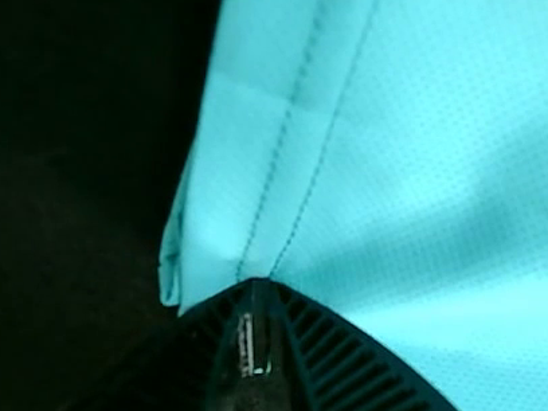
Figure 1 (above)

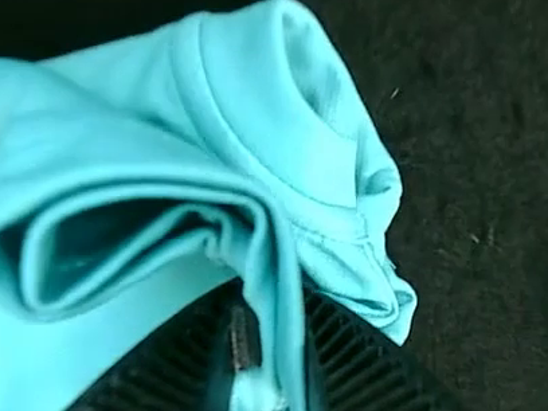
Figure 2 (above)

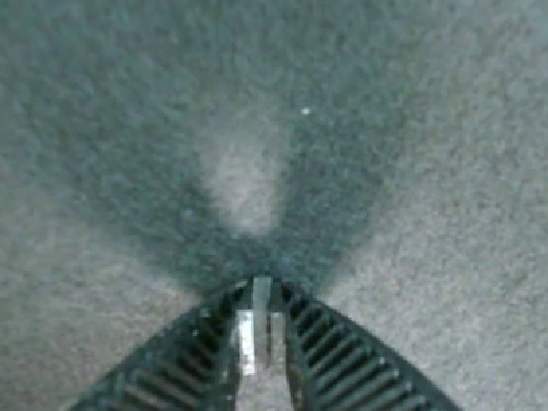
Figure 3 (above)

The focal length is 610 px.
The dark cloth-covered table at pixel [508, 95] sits 12.5 centimetres from the camera.
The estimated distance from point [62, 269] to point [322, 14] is 8.2 centimetres.
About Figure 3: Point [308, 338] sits 11.0 centimetres from the camera.
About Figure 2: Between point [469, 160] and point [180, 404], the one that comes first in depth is point [180, 404].
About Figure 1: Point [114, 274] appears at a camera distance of 13.9 centimetres.
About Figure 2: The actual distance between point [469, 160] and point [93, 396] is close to 12.0 centimetres.
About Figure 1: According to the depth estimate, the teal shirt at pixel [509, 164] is 11.9 centimetres from the camera.
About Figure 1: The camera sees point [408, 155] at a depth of 11.9 centimetres.
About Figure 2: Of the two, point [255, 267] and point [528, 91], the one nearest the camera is point [255, 267].
